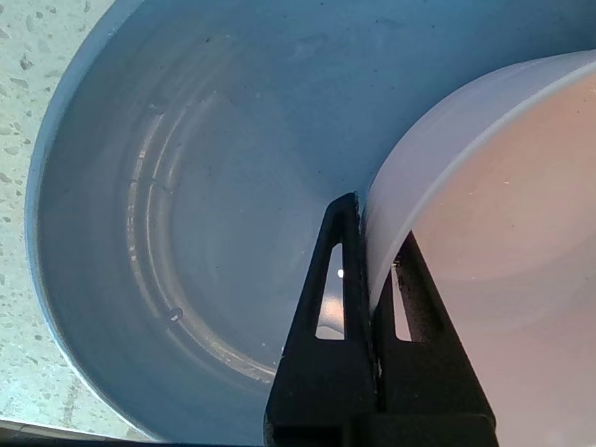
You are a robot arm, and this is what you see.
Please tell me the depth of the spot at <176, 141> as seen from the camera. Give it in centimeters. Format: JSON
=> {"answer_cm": 13.5}
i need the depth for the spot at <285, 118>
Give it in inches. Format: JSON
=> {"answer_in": 5.2}
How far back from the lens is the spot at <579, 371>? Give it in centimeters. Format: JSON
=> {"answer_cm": 16.0}
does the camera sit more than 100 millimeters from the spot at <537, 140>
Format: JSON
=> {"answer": true}
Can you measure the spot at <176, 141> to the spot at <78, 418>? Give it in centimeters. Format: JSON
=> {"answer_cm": 14.1}
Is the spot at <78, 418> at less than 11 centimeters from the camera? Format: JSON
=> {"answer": false}
